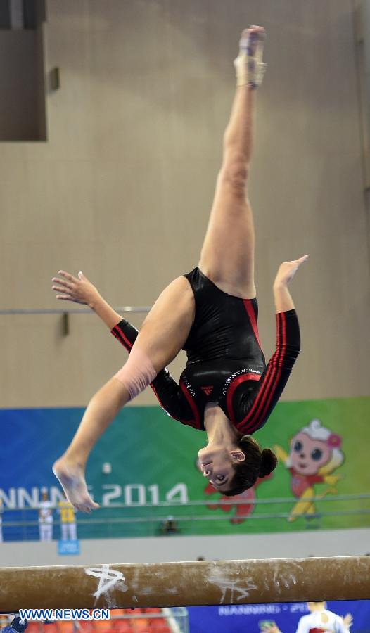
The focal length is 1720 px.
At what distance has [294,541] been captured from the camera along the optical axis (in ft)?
67.2

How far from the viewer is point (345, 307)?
22844 mm

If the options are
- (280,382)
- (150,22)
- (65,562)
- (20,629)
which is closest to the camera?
(280,382)

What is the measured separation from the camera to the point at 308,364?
22.5 meters

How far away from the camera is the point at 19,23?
77.2 ft

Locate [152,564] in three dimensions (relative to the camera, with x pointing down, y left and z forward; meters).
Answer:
(0.98, 0.13, 6.77)

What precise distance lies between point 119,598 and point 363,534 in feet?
47.0

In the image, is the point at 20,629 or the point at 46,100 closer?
the point at 20,629

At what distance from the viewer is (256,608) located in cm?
1600

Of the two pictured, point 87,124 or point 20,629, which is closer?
point 20,629

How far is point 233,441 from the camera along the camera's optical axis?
24.9ft

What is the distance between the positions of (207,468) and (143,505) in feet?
42.9

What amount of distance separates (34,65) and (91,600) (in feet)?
56.7

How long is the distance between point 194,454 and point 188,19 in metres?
6.00

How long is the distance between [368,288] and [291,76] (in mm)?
3065

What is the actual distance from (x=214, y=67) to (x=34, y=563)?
7405 mm

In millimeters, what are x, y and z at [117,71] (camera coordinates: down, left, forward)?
(-3215, 881, 22578)

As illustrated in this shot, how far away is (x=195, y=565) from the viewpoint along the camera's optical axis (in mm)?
6832

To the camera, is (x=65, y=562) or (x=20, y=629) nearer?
(x=20, y=629)

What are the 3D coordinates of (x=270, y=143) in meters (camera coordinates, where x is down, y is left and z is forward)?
(-2.31, -1.14, 23.03)

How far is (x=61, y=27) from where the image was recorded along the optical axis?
73.6 ft

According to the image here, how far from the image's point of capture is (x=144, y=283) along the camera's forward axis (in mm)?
22109

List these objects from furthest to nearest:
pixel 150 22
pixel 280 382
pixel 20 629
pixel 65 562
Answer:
pixel 150 22, pixel 65 562, pixel 20 629, pixel 280 382
